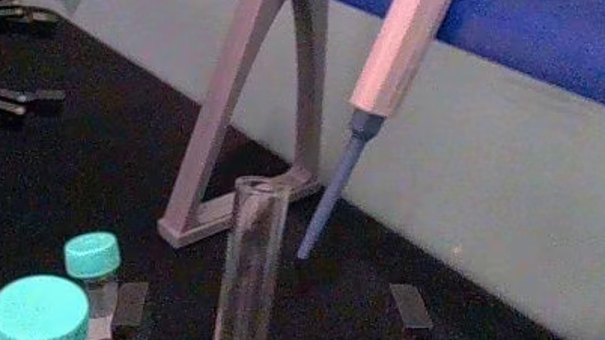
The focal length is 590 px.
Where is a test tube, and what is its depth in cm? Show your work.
Position in the image: (253, 248)
Opposite edges: (220, 300), (270, 307)
Apparent size = sqrt((270 - 220)^2 + (307 - 300)^2) = 50 px
True size: about 1.7 cm
Depth = focal length * true size / apparent size = 590 * 1.7 / 50 = 20.1 cm
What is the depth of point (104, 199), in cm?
48.4
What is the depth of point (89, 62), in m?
0.735
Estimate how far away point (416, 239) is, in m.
0.499
